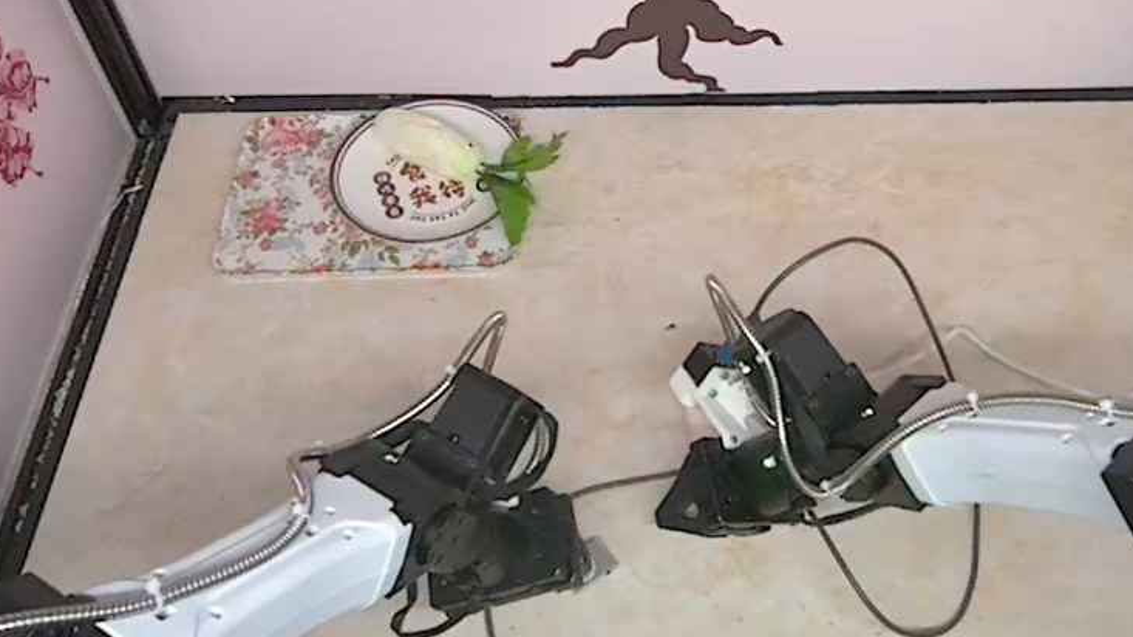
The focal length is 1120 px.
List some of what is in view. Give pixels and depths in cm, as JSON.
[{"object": "floral placemat", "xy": [280, 214], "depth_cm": 113.3}, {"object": "white patterned plate", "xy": [411, 172], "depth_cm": 116.0}, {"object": "white flower with leaves", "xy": [439, 138], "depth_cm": 112.6}]
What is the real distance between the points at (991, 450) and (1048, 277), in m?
0.52
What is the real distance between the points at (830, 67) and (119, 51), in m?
0.76
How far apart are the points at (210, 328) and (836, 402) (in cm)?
61.0
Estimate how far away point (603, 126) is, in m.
1.22
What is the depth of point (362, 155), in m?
1.16
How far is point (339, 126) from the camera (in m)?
1.21
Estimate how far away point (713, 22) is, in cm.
121.5
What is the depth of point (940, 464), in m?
0.65
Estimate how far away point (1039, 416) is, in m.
0.60
